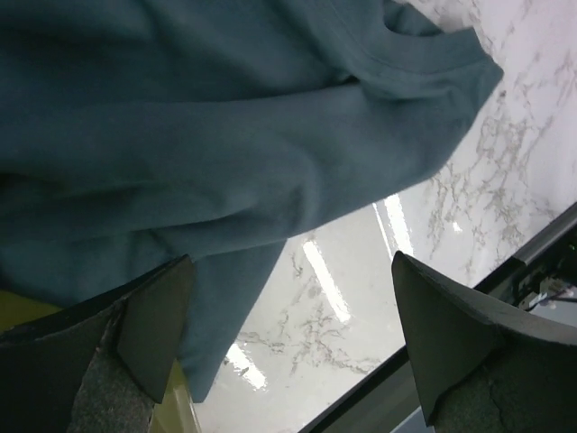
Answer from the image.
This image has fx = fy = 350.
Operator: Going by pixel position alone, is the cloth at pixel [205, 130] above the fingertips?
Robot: yes
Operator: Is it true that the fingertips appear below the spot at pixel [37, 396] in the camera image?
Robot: no
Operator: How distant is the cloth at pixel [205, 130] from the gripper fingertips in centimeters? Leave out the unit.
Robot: 7
